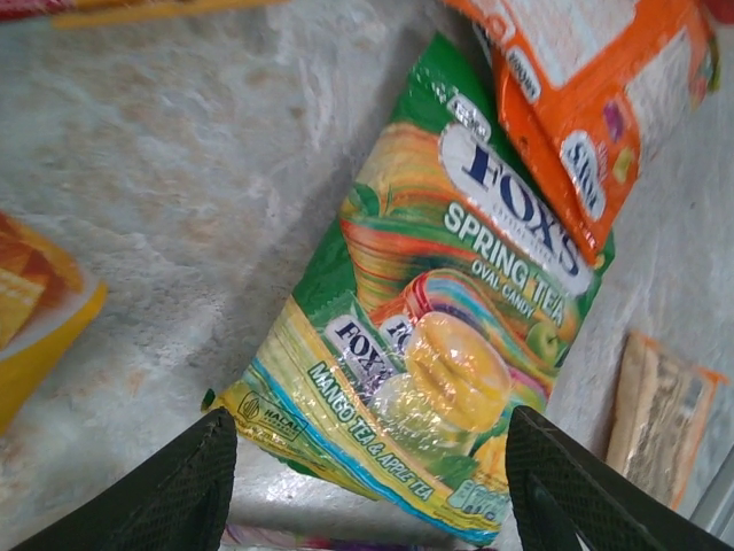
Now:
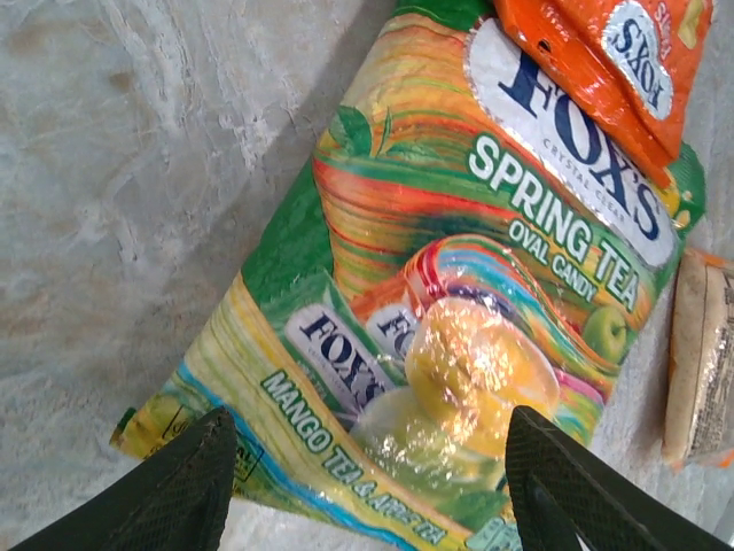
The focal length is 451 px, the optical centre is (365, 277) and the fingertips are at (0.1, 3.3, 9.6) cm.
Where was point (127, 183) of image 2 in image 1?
[282, 169]
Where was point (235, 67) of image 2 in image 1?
[359, 122]
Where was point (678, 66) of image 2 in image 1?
[610, 190]
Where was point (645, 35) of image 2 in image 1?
[588, 157]
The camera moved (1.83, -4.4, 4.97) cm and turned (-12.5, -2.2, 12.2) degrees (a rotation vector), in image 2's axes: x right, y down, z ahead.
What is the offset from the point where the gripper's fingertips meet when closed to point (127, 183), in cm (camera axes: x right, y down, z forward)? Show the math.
In image 1: (282, 169)
Lens distortion: small
Corrected for the turn = (282, 169) rotated by (12.5, 2.2, -12.2) degrees = (261, 80)
Shift in x = 261 − 127 = 134 px
Pixels from centre = 261 − 365 = -104 px
Depth = (focal length × move right − pixels from centre × move ahead) / shift = (451 × 1.83 − (-104) × 4.97) / 134 = (825.33 − (-516.88)) / 134 = 1342.21 / 134 = 10.0 cm
Right of the camera = (x − centre x) × depth / focal length = (127 − 365) × 10.0 / 451 = -5.3 cm
Down from the camera = (y − centre y) × depth / focal length = (183 − 277) × 10.0 / 451 = -2.1 cm
From the fingertips = (right, down, depth) − fingertips = (-5.3, -2.1, 10.0) − (0.1, 3.3, 9.6) = (-5.4, -5.4, 0.4) cm
Between the fingers? no
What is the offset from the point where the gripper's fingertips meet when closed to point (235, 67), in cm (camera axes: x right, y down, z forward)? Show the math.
In image 1: (359, 122)
Lens distortion: small
Corrected for the turn = (359, 122) rotated by (12.5, 2.2, -12.2) degrees = (329, 6)
Shift in x = 329 − 235 = 94 px
Pixels from centre = 329 − 365 = -36 px
Depth = (focal length × move right − pixels from centre × move ahead) / shift = (451 × 1.83 − (-36) × 4.97) / 94 = (825.33 − (-178.92)) / 94 = 1004.25 / 94 = 10.7 cm
Right of the camera = (x − centre x) × depth / focal length = (235 − 365) × 10.7 / 451 = -3.1 cm
Down from the camera = (y − centre y) × depth / focal length = (67 − 277) × 10.7 / 451 = -5.0 cm
From the fingertips = (right, down, depth) − fingertips = (-3.1, -5.0, 10.7) − (0.1, 3.3, 9.6) = (-3.2, -8.3, 1.1) cm
Between the fingers? no
